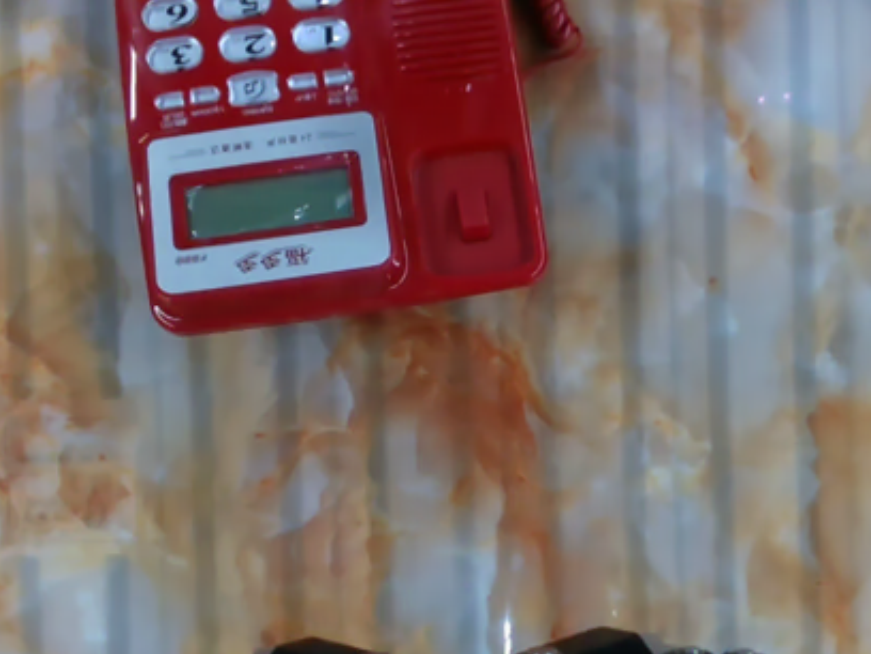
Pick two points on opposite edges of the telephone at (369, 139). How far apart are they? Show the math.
Physical span ≈ 16.1 cm
Edge pixels: (133, 169), (525, 120)
Span in pixels = sqrt((525 - 133)^2 + (169 - 120)^2) = 395 px
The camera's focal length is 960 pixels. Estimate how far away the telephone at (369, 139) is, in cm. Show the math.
Depth = focal length * physical span / span in pixels = 960 * 16.1 / 395 = 39.1 cm
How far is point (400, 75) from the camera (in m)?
0.399
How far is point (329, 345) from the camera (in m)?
0.447
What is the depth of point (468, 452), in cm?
44.9
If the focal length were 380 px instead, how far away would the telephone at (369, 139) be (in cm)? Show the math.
Depth = focal length * physical span / span in pixels = 380 * 16.1 / 395 = 15.5 cm
